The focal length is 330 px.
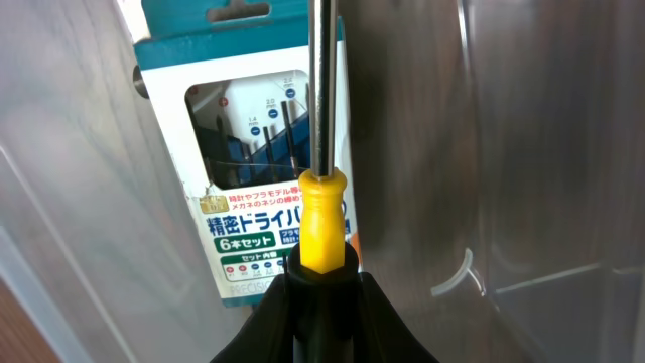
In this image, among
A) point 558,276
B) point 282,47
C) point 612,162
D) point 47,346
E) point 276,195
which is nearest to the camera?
point 282,47

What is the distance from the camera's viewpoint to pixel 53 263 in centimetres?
21.0

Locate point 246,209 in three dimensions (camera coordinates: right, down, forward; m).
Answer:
(-0.032, 0.013, 0.145)

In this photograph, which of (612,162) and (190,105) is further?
(612,162)

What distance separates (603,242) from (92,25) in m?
0.317

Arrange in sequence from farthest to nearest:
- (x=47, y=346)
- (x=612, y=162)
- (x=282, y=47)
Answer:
(x=47, y=346) > (x=612, y=162) > (x=282, y=47)

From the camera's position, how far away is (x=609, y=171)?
0.616ft

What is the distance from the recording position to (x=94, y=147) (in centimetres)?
18.3

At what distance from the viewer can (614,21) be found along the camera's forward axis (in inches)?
6.33

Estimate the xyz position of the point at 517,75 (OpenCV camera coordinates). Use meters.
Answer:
(0.103, -0.055, 0.169)

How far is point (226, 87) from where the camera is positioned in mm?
124

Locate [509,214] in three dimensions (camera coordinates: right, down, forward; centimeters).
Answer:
(11.5, 2.1, 19.7)

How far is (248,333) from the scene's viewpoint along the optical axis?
6.2cm

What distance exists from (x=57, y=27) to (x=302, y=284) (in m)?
0.181

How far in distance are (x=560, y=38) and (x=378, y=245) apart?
0.480 ft

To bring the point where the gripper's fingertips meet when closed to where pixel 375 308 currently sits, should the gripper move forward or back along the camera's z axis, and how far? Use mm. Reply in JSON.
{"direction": "back", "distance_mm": 21}

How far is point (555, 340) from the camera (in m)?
0.232

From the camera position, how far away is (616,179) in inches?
7.46

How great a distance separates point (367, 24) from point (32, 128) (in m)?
0.189

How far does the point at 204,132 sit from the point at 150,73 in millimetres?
28

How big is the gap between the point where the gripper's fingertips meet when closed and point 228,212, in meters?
0.068

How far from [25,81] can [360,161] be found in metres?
0.183

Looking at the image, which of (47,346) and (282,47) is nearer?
(282,47)

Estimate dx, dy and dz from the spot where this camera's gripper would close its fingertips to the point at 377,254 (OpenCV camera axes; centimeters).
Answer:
(3.7, 1.2, 11.1)

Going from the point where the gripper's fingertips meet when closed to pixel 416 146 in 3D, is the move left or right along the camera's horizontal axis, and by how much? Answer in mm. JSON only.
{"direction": "right", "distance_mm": 54}

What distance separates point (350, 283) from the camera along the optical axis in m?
0.080
